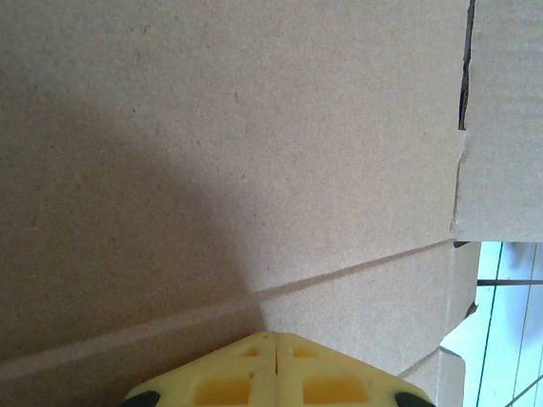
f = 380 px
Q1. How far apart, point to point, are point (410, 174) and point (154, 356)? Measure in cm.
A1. 11.3

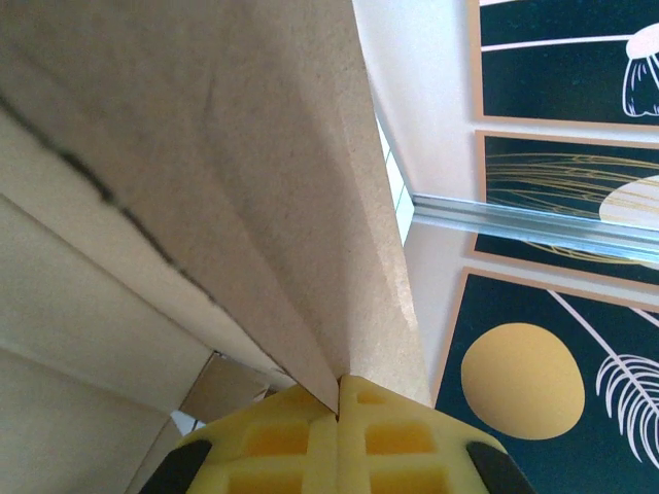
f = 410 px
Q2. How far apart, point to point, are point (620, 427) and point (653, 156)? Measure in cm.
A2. 38.5

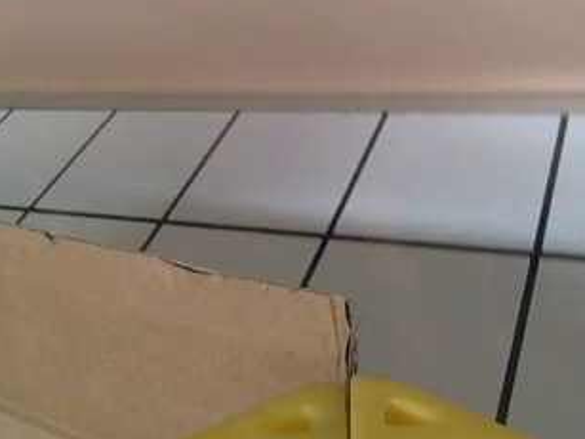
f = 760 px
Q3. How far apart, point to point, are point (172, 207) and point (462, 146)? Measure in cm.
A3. 16.2

